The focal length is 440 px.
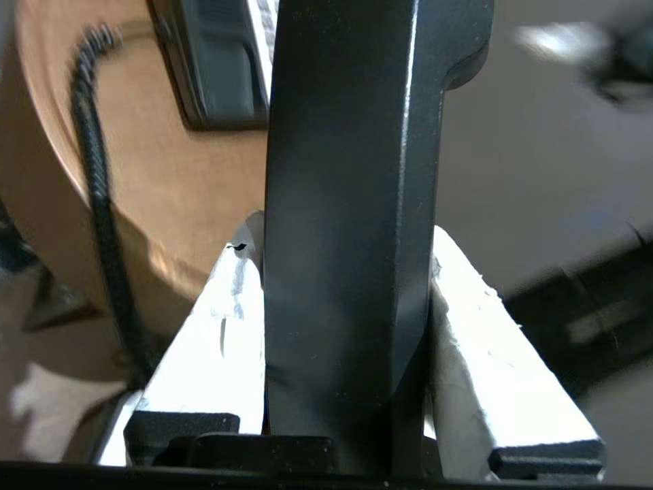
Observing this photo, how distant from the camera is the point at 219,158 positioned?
362mm

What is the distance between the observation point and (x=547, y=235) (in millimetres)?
913

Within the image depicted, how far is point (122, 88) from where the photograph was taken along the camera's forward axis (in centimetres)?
31.3

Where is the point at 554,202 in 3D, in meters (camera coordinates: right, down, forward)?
(0.446, -0.083, 0.892)

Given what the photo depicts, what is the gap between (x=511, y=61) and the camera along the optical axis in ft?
2.845

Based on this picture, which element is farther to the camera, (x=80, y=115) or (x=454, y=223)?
(x=454, y=223)

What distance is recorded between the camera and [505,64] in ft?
2.868

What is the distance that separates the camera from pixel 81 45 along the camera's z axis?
0.291 m

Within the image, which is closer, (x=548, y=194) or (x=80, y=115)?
(x=80, y=115)

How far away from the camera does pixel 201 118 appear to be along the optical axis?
1.091ft

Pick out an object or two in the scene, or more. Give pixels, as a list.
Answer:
- phone handset (352, 171)

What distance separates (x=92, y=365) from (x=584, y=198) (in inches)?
38.46

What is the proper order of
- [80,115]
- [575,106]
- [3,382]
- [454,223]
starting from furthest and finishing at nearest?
1. [454,223]
2. [575,106]
3. [3,382]
4. [80,115]

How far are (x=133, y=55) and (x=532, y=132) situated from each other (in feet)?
2.568

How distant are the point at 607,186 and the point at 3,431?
1.122 m

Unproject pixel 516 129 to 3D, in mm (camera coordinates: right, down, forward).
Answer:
(373, -228, 893)

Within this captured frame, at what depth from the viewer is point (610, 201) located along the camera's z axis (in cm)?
83.5

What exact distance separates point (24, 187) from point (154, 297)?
5.04 inches
